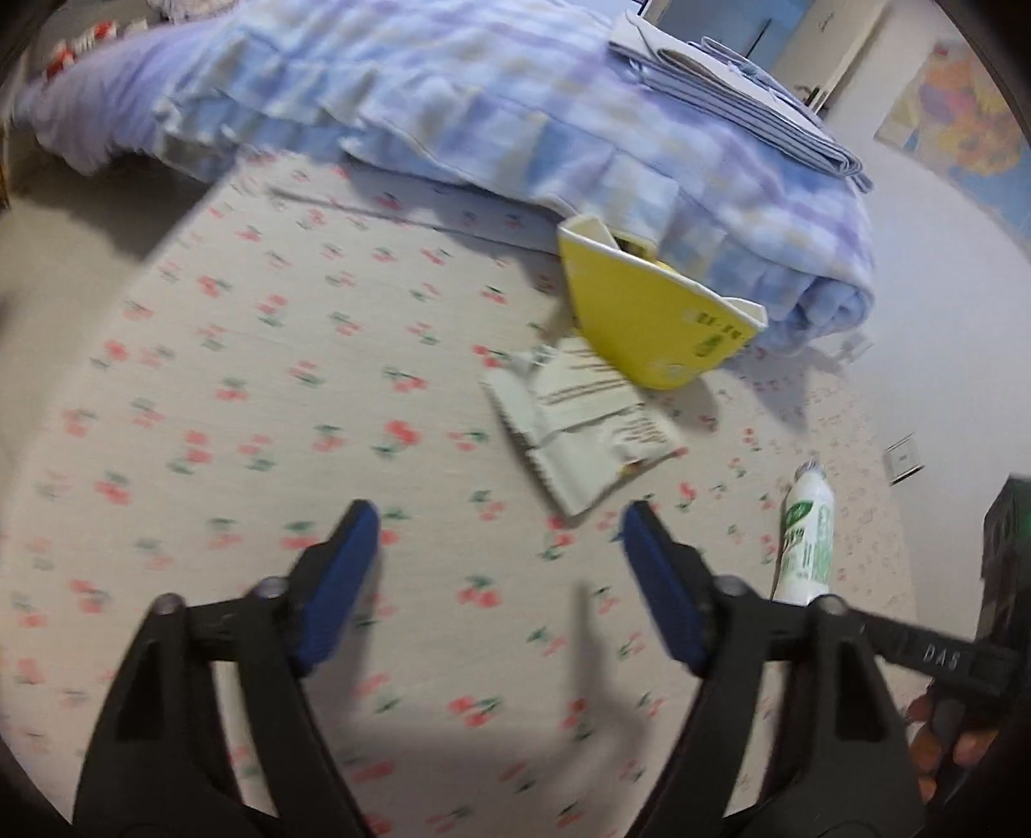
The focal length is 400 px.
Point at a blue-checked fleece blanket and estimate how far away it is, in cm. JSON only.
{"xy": [510, 97], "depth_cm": 18.8}
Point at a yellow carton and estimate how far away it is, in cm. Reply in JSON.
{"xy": [660, 327], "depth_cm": 18.3}
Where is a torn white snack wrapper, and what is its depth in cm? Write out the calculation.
Position in the image: (588, 432)
Edges: (539, 346), (625, 479)
Apparent span = sqrt((625 - 539)^2 + (479 - 346)^2) = 158 px
Actual span: about 7.5 cm
Distance from the camera = focal length * actual span / apparent span = 400 * 7.5 / 158 = 19.0 cm
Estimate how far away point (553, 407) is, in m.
0.17
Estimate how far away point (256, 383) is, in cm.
14.4
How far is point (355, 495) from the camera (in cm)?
13.7
